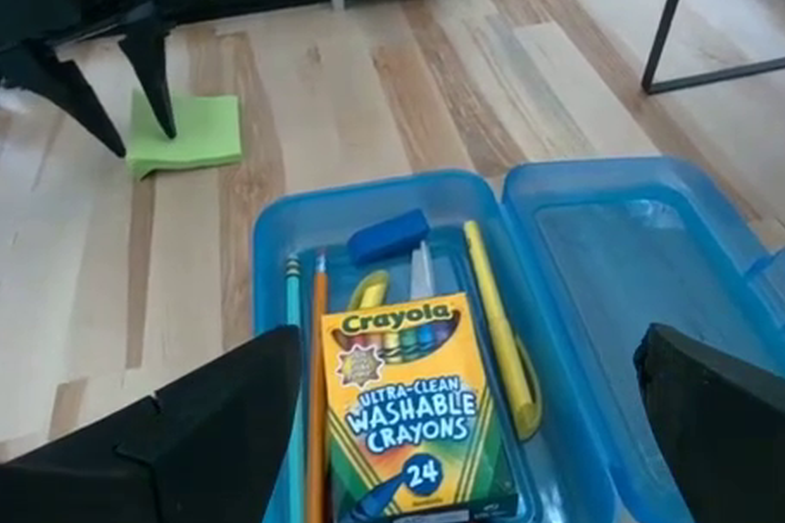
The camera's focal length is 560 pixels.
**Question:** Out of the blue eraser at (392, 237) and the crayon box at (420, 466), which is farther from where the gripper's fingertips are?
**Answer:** The blue eraser

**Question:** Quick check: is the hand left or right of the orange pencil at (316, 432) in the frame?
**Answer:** Right

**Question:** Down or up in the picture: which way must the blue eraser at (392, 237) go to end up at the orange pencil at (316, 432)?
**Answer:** Down

